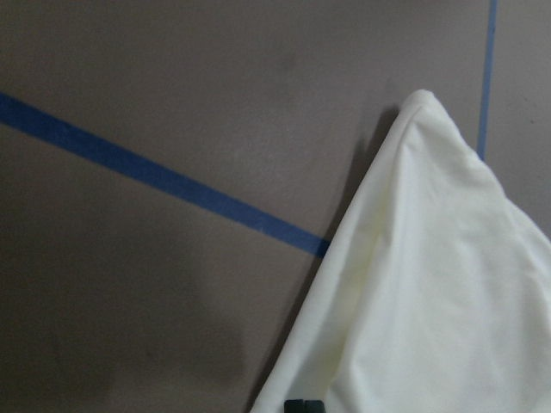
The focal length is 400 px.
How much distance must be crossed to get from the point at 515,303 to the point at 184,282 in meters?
0.235

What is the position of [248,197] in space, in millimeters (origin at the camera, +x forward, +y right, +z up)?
(190, -13, 5)

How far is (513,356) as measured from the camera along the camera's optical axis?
0.884 ft

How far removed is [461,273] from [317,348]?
0.117 m

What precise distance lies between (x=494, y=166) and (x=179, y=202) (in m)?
0.257

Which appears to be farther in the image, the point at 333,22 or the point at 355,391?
the point at 333,22

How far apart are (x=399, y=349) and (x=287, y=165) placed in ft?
0.377

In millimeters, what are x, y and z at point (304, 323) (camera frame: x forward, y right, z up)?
(190, 13, -55)

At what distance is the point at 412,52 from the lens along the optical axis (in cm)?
27.6

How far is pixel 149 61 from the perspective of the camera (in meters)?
0.173

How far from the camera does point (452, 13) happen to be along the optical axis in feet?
1.024

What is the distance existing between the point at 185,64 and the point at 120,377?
0.134 meters

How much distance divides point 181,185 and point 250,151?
0.040 m

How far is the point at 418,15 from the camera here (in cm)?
28.6

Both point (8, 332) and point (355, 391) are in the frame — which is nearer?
point (8, 332)

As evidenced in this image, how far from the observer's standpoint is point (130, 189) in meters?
0.161

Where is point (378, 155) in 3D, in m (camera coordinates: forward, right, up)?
(0.236, 0.060, 0.032)

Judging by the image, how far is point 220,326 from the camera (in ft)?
0.568

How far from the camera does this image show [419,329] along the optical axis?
0.225 metres

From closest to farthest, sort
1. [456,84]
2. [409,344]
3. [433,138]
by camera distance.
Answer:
[409,344], [433,138], [456,84]

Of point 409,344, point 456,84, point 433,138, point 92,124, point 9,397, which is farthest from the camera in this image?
point 456,84

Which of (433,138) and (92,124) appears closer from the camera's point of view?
(92,124)

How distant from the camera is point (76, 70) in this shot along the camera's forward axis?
156 mm
